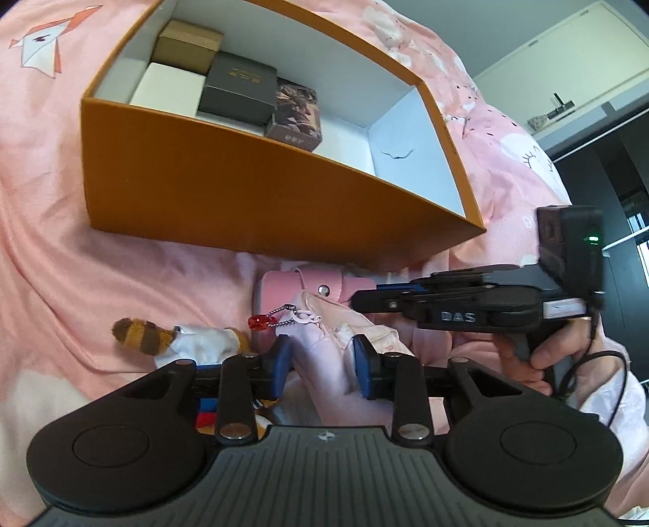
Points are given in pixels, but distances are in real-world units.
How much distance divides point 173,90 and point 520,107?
2205 mm

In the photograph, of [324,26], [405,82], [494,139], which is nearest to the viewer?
[324,26]

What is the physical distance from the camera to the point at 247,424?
0.063 metres

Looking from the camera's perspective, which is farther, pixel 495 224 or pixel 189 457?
pixel 495 224

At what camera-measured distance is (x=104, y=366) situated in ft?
0.424

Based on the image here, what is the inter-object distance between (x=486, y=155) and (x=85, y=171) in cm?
50.6

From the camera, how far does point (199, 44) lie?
0.178m

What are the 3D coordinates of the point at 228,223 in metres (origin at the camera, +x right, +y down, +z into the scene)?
(-0.062, -0.030, 0.179)

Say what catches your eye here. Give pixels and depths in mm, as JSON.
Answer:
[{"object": "pale pink cloth pouch", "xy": [325, 357], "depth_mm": 130}]

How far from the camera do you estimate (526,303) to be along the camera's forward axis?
150 millimetres

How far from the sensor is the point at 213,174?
13.2cm

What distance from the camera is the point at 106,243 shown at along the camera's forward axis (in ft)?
0.502

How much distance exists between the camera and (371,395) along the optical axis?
0.100m

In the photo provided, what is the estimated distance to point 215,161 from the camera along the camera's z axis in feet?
0.408

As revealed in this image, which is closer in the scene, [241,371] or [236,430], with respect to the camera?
[236,430]

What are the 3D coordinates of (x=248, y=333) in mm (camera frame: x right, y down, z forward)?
(-55, 43, 201)

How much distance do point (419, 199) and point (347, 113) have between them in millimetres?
210

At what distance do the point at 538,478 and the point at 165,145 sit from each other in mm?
160
